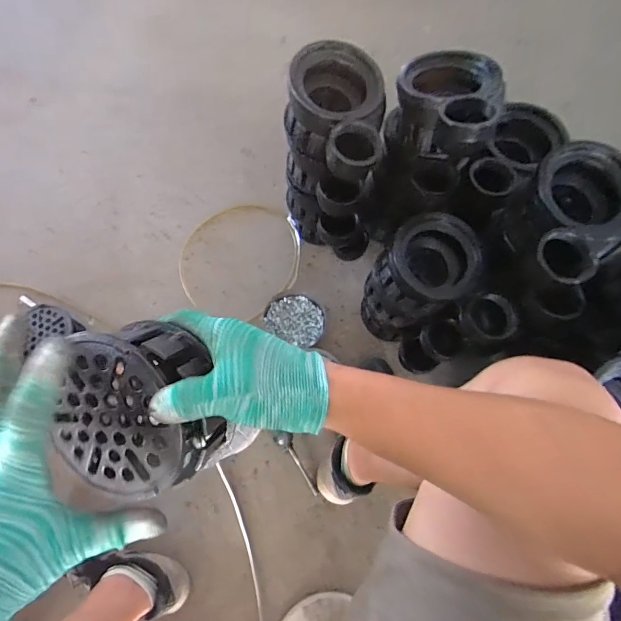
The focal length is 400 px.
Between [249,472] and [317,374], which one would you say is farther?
[249,472]

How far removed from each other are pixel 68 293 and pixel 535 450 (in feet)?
3.128

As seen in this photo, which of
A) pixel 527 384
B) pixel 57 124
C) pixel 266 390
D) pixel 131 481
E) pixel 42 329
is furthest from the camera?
pixel 57 124

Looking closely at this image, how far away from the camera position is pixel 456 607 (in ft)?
1.146

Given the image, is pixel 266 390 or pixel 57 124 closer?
pixel 266 390

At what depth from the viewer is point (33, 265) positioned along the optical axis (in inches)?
37.17

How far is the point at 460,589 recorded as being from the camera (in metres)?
0.350

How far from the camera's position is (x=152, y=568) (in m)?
0.617

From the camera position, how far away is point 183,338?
30.4 cm

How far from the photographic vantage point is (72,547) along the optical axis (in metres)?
0.225

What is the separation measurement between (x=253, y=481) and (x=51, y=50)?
120.0 cm

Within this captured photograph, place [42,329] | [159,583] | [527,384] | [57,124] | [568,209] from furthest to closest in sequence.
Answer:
[57,124]
[42,329]
[568,209]
[159,583]
[527,384]

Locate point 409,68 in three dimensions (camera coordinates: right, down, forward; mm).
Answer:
(147, -365, 665)

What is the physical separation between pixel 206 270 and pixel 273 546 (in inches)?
23.01

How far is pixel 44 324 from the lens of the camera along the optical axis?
78.2 cm

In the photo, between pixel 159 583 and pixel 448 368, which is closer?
pixel 159 583

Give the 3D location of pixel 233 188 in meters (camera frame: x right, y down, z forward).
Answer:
(-0.192, -0.293, 0.996)

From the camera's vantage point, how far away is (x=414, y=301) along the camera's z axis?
2.253 feet

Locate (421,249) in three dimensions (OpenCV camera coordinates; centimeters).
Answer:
(18.4, -9.9, 71.3)

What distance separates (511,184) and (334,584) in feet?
2.414

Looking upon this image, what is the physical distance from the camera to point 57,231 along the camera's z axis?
0.973 m

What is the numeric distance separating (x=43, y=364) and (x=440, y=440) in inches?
10.11

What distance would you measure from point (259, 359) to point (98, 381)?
0.417ft
